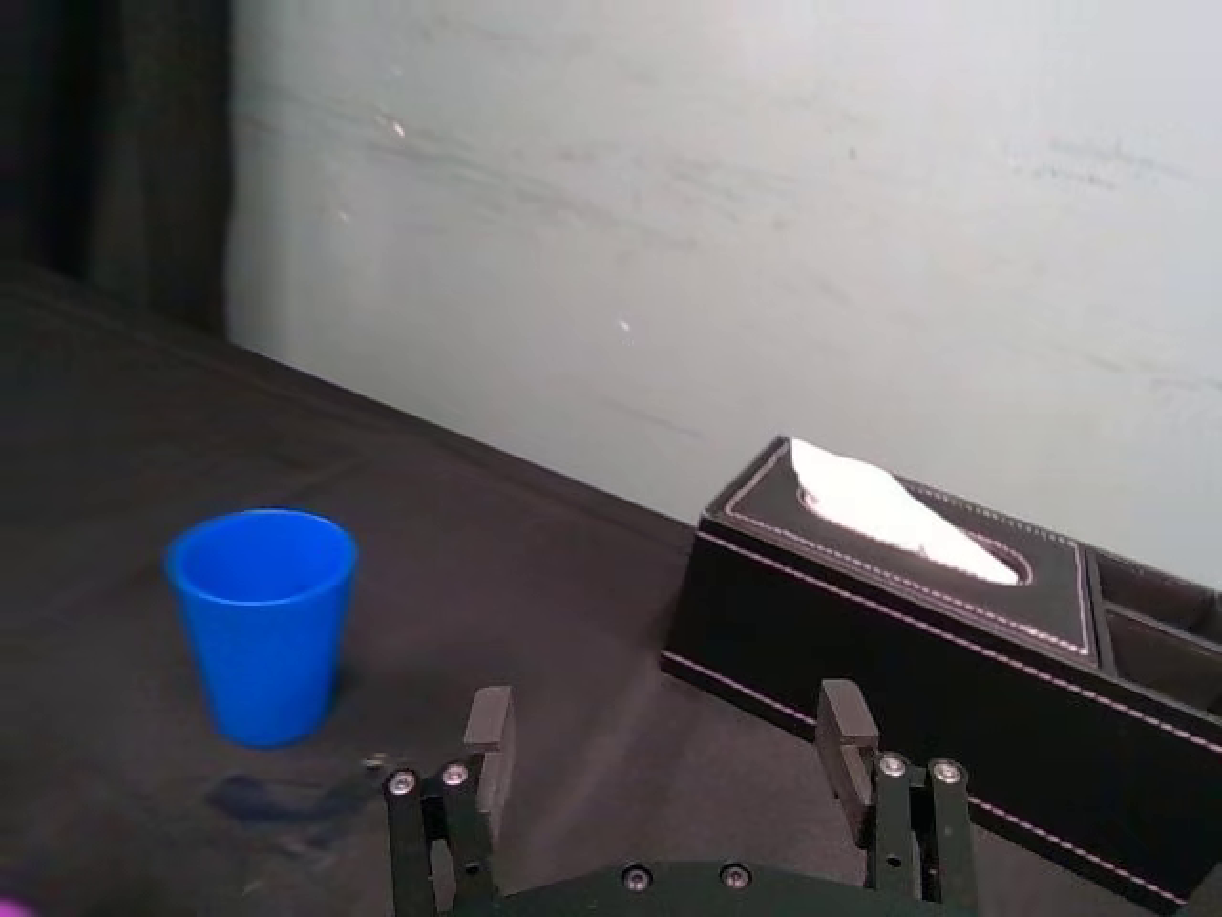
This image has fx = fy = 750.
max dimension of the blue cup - 9.6 centimetres
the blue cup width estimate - 6.0 centimetres
